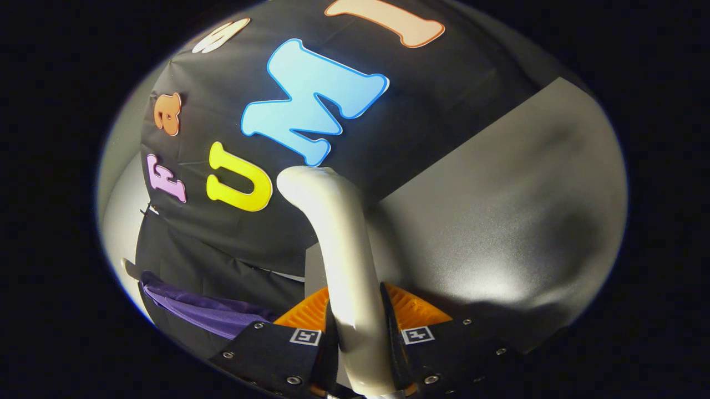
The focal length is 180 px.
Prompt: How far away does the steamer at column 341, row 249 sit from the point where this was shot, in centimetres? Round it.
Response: 11 centimetres

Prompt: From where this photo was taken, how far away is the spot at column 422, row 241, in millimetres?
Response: 165 millimetres

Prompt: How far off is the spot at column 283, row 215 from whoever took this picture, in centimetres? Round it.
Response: 66 centimetres

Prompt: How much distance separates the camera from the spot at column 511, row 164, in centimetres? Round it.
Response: 11 centimetres

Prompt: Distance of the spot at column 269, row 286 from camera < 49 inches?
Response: Yes

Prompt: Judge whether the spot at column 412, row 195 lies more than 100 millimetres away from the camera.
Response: Yes

